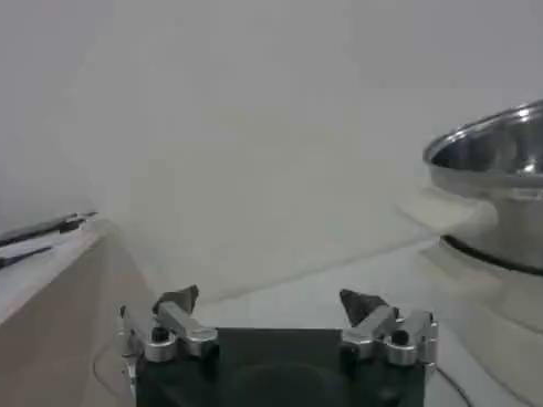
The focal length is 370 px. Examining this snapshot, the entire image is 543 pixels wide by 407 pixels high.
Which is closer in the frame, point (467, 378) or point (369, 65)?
point (467, 378)

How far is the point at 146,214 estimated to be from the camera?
0.650 metres

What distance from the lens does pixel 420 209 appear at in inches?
12.30

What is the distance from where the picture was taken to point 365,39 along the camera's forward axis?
571 mm

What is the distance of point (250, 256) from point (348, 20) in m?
0.424

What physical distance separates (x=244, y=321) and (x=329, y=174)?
284 millimetres

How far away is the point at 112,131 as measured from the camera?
1.987ft

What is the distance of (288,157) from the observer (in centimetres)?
62.5

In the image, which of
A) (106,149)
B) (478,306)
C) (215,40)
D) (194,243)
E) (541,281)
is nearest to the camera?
(541,281)

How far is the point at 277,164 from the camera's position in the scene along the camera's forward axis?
24.71 inches

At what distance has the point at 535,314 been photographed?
28.6 centimetres

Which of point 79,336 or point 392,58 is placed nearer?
point 392,58

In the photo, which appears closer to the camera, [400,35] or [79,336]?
[400,35]

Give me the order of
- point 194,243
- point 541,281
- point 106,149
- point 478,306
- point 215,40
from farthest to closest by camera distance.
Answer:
point 194,243, point 106,149, point 215,40, point 478,306, point 541,281

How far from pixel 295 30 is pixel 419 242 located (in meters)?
0.417

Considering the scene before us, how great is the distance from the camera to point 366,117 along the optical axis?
1.991ft

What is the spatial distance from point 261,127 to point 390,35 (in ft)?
0.797

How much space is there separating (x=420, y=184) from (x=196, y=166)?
0.388 metres

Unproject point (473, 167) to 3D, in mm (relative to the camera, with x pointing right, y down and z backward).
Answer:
(228, -41, -422)

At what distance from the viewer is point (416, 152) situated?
626mm

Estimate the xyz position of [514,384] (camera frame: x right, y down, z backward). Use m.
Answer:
(0.214, 0.160, -0.332)

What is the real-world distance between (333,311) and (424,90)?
0.377 meters

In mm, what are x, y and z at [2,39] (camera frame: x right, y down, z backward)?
(-432, -264, -560)
